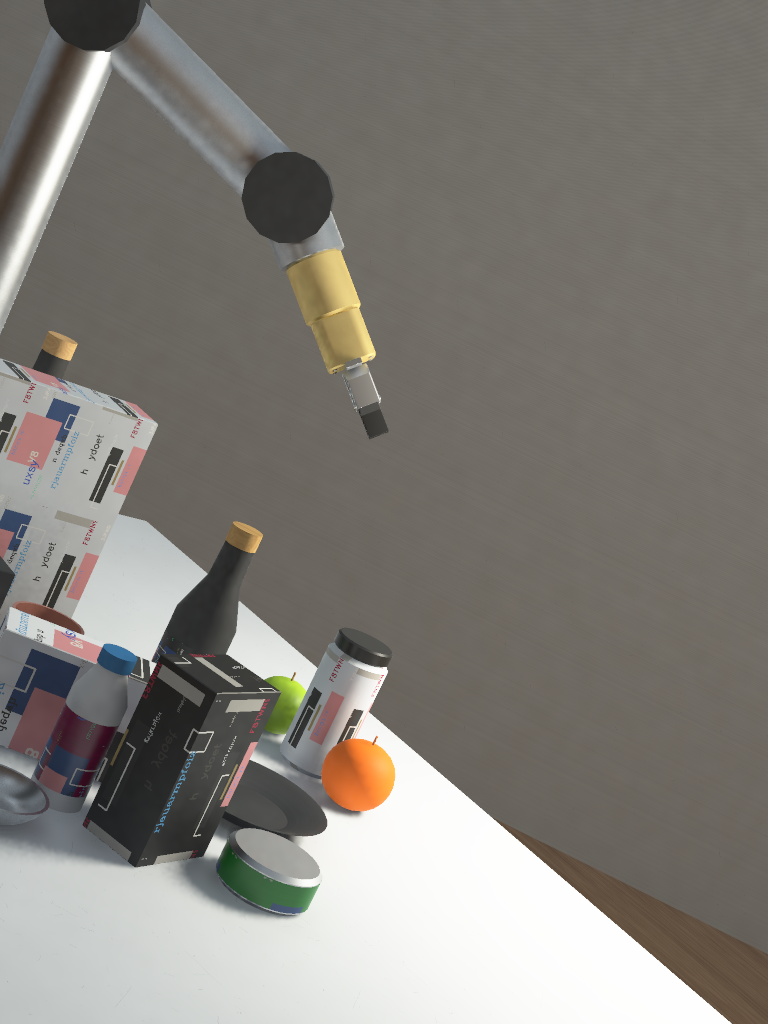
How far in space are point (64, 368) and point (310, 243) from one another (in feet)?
1.00

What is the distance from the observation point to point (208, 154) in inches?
70.46

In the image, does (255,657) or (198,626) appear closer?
(198,626)

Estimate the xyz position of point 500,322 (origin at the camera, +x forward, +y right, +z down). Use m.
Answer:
(3.887, 0.262, -0.426)

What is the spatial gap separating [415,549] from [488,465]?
0.26m

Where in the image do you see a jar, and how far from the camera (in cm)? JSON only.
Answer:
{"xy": [336, 699], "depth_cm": 173.0}

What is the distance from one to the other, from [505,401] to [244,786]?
237.5 centimetres

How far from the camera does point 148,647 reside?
6.262 ft

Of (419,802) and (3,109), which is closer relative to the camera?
(419,802)

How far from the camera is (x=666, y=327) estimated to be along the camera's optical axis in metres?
3.85

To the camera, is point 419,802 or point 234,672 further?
point 419,802

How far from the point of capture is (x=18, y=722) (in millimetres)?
1467

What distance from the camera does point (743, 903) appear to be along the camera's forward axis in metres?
4.00

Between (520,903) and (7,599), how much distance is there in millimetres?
572

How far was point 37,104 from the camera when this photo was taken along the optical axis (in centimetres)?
173.8

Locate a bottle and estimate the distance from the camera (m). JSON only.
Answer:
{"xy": [85, 730], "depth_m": 1.390}

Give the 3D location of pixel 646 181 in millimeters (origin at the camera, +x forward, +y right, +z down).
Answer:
(3809, 578, -728)

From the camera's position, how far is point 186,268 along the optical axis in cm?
395.5

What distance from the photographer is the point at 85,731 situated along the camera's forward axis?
1.39 metres
